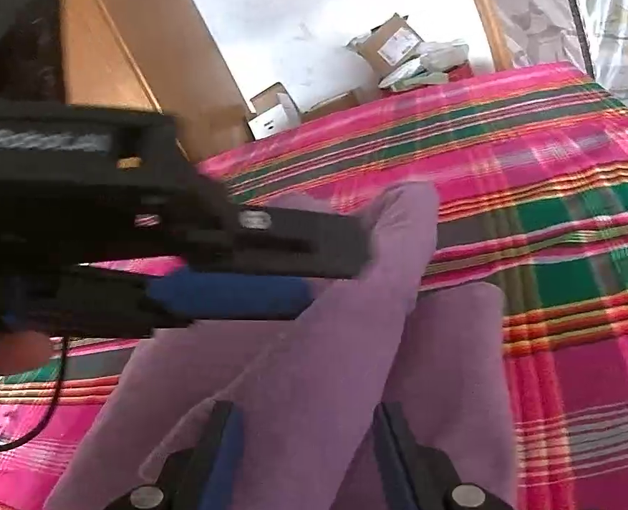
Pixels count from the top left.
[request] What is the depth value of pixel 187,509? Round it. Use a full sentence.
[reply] Looking through the camera, pixel 187,509 is about 7 centimeters away.
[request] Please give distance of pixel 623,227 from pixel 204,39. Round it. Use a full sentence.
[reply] The estimated distance from pixel 204,39 to pixel 623,227 is 161 centimeters.
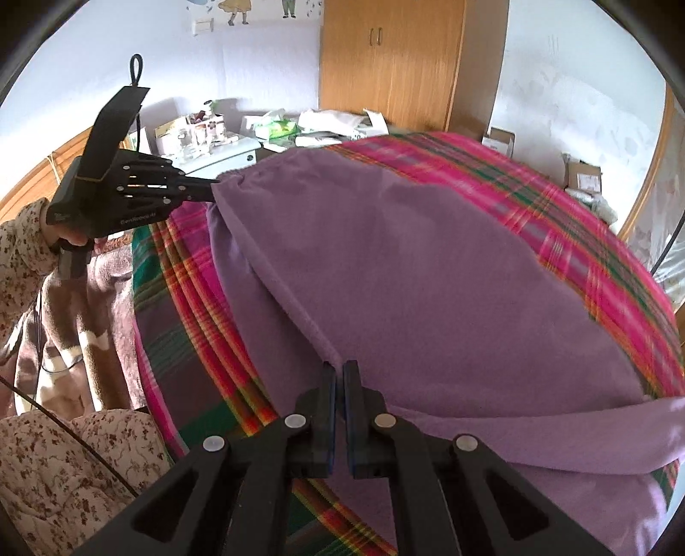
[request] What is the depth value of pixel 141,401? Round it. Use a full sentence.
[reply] Looking through the camera, pixel 141,401 is about 33 centimeters away.
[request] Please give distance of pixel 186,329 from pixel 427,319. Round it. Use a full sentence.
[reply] The estimated distance from pixel 427,319 to pixel 186,329 is 16 centimeters.
